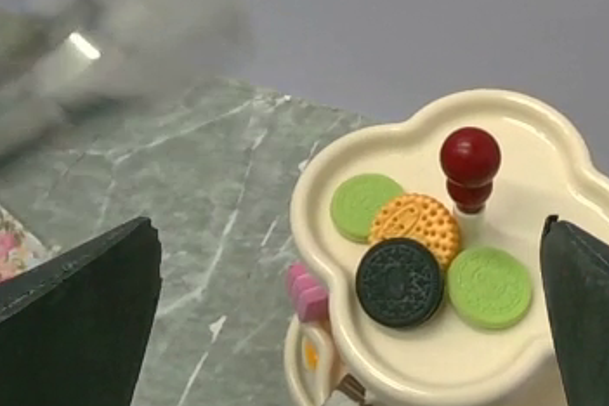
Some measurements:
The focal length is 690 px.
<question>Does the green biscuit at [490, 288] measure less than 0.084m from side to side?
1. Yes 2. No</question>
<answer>1. Yes</answer>
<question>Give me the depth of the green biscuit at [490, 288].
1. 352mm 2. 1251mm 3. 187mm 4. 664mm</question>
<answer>1. 352mm</answer>
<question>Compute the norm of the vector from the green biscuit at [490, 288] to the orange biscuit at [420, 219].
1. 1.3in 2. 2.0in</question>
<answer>2. 2.0in</answer>
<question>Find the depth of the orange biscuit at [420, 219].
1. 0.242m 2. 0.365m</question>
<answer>2. 0.365m</answer>
